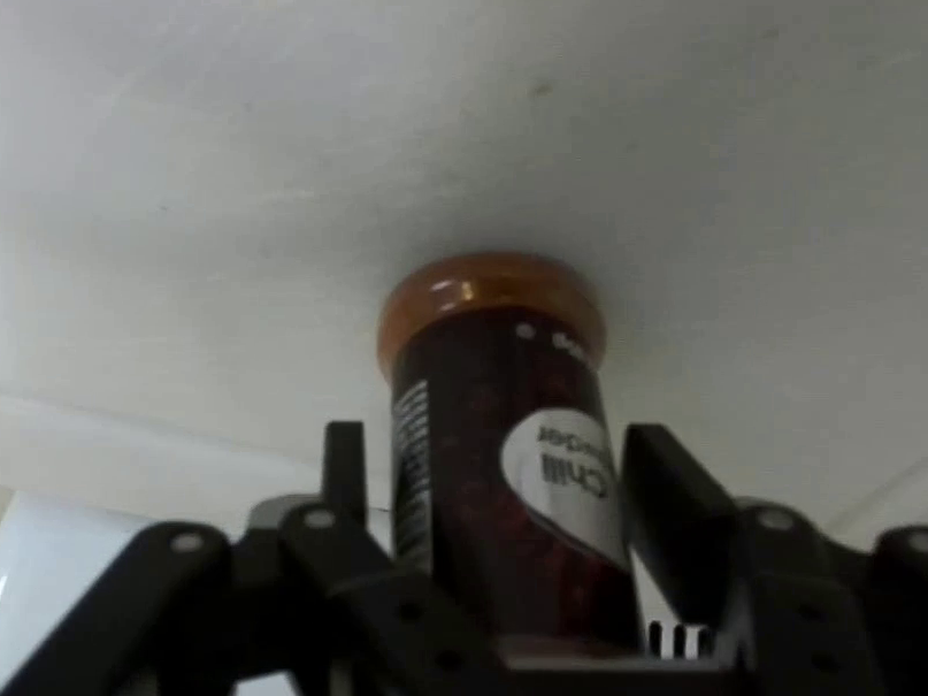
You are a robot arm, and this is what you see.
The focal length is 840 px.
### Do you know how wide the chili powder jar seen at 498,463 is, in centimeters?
The breadth of the chili powder jar seen at 498,463 is about 4.2 centimeters.

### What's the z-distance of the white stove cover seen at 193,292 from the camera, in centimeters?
Measured from the camera, the white stove cover seen at 193,292 is 19.6 centimeters away.

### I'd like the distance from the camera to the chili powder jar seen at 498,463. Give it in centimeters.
The z-distance from the camera to the chili powder jar seen at 498,463 is 15.1 centimeters.

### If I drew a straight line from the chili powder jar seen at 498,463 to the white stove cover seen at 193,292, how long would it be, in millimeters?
The chili powder jar seen at 498,463 and the white stove cover seen at 193,292 sit about 84 millimeters from each other.

